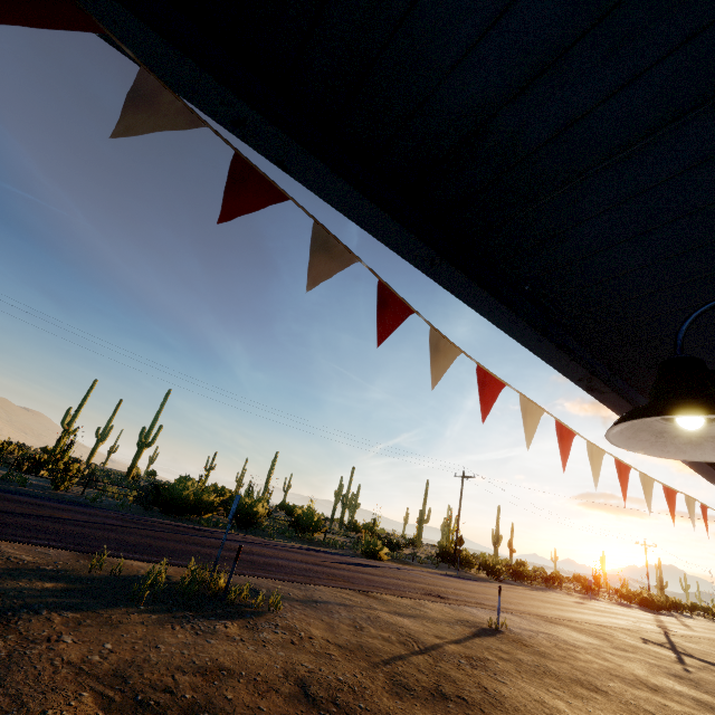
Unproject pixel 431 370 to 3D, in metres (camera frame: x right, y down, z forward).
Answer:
(0.48, 0.08, 2.33)

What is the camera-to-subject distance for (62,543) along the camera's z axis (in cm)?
750

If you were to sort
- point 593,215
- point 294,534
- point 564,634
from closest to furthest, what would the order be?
point 593,215
point 564,634
point 294,534

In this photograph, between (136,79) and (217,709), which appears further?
(217,709)

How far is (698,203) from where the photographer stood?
2143 millimetres

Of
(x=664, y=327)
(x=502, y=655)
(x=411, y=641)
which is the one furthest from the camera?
(x=502, y=655)

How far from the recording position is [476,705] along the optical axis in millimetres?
5207

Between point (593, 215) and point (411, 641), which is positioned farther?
point (411, 641)

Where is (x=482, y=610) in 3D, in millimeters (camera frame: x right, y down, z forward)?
(4481, 9102, 12859)

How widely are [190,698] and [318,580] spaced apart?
7494mm

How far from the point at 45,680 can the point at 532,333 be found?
5.51 meters

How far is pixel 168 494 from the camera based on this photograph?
17.6m

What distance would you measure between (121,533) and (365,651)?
7933 millimetres

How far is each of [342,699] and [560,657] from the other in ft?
26.2

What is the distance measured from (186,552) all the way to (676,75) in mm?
12068

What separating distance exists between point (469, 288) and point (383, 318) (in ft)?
3.51

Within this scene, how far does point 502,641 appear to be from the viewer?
917 centimetres

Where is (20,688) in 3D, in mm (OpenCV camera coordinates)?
(-2965, 2915, 3146)

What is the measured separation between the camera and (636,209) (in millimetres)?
2264

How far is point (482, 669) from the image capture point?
6.77m

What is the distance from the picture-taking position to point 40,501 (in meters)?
12.3

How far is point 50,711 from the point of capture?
2.97 meters

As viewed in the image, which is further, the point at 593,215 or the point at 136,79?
the point at 593,215
